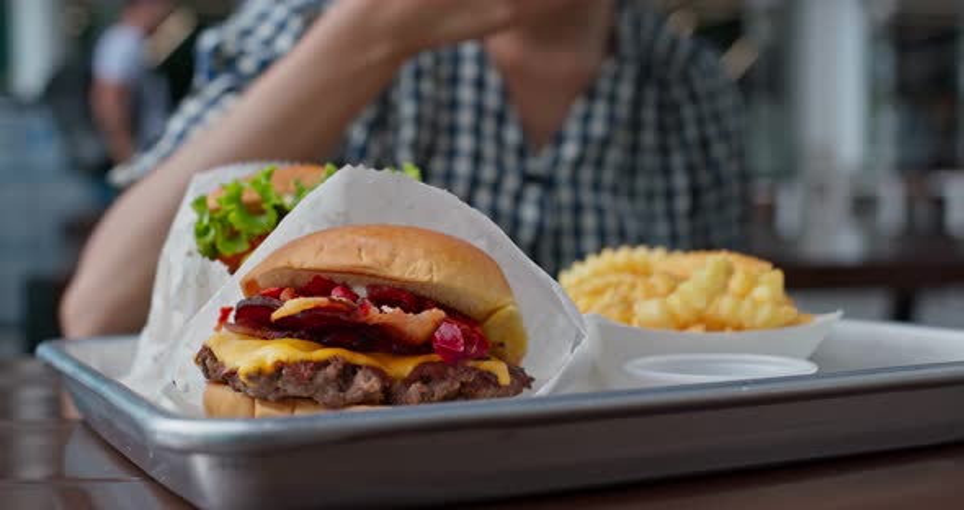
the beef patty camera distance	523 millimeters
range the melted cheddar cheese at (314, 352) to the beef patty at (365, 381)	20 millimeters
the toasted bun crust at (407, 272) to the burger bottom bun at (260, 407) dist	68 millimeters
